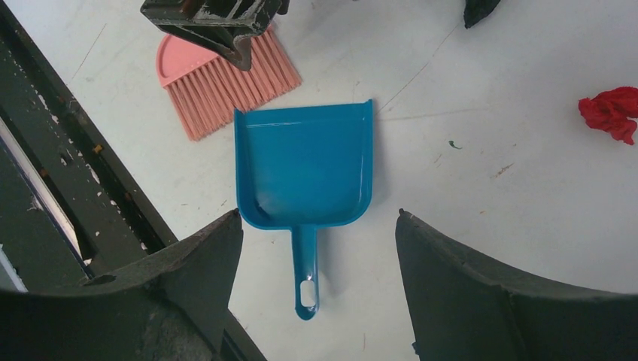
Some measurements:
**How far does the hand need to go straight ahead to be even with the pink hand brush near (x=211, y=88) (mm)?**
About 184 millimeters, forward only.

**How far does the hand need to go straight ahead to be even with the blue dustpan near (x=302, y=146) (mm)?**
About 132 millimeters, forward only.

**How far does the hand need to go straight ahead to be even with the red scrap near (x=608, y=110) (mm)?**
About 128 millimeters, forward only.

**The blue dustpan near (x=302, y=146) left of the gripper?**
Yes

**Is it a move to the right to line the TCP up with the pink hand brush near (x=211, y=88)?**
No

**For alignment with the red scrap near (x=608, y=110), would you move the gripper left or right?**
Right!

